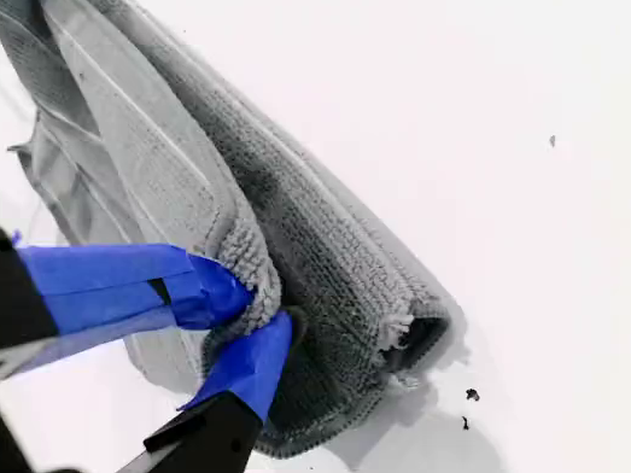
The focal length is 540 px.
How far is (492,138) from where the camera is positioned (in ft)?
0.506

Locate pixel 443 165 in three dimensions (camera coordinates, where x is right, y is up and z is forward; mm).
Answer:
(38, 21, 163)

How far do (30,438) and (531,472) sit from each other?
0.266 m

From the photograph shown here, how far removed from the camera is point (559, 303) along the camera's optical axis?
141mm

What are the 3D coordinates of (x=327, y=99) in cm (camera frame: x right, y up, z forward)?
(0.4, 4.7, 19.0)

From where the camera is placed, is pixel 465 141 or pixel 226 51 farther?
pixel 226 51

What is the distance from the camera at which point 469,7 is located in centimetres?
16.2

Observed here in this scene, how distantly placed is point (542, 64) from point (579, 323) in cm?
6.9

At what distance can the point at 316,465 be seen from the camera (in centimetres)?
18.2

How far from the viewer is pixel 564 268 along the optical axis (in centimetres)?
14.1

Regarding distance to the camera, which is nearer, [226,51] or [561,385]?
[561,385]

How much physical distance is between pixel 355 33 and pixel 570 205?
9.2 cm

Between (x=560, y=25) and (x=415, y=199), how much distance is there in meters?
0.060

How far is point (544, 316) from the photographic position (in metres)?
0.143

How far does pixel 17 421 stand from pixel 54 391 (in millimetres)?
43

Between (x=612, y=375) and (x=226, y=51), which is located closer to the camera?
(x=612, y=375)

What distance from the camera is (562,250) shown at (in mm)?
141

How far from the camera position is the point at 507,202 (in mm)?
151

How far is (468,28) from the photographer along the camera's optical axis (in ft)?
0.529

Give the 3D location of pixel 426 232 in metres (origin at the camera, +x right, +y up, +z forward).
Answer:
(0.034, 0.001, 0.165)
